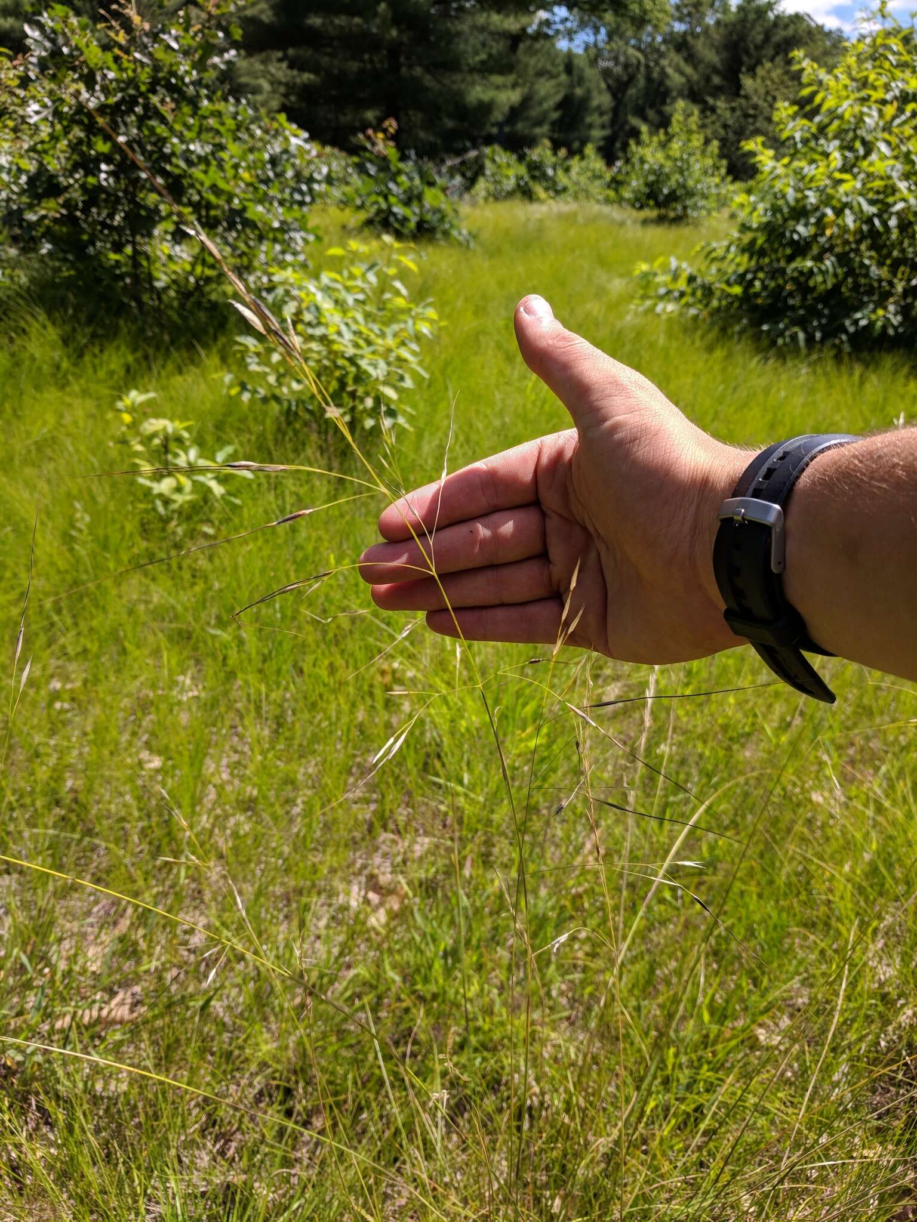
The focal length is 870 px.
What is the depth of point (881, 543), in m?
0.32
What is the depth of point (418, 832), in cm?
51.9
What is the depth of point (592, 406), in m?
0.44
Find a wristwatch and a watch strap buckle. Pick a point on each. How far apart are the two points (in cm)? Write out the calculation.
Wristwatch: pixel (767, 560), depth ~ 35.4 cm
Watch strap buckle: pixel (763, 518), depth ~ 35.4 cm
Offset across the image ~ 1.7 cm
Depth offset = 35.4 - 35.4 = 0.0 cm
Distance = sqrt(offset across the image**2 + depth offset**2) = sqrt(1.7**2 + 0.0**2) = 1.7 cm
